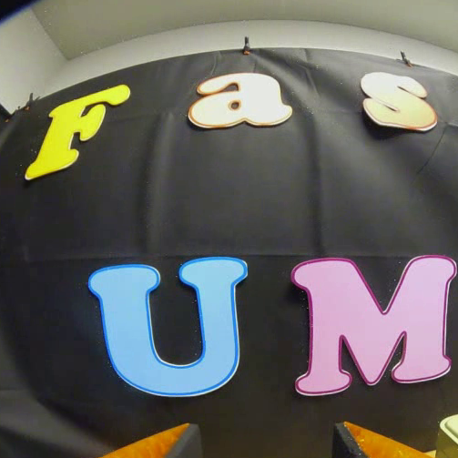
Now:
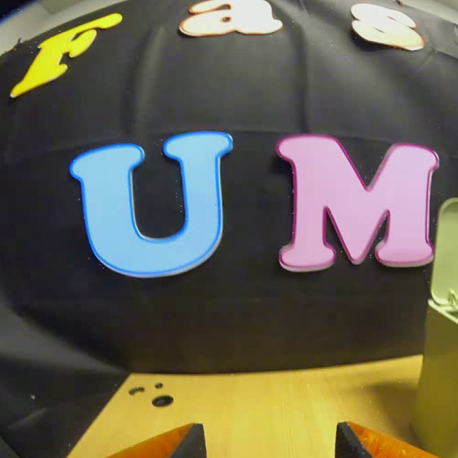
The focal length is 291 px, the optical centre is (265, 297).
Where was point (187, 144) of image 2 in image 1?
[202, 270]
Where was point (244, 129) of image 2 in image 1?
[259, 253]
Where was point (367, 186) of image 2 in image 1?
[383, 309]
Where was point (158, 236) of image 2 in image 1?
[178, 362]
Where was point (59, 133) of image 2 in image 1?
[76, 238]
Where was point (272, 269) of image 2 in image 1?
[288, 393]
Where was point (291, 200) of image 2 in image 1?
[307, 332]
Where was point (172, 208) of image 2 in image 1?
[190, 335]
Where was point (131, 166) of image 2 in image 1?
[148, 289]
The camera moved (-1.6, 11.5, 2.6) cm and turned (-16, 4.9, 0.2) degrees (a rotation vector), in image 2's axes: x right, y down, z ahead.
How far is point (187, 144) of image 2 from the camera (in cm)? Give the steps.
Same point in image 1: (202, 270)
Lens distortion: too large to triangulate
Depth by eye ≈ 43.4 cm
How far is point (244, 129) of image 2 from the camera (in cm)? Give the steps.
Same point in image 1: (259, 253)
Lens distortion: too large to triangulate
Depth by eye ≈ 43.5 cm
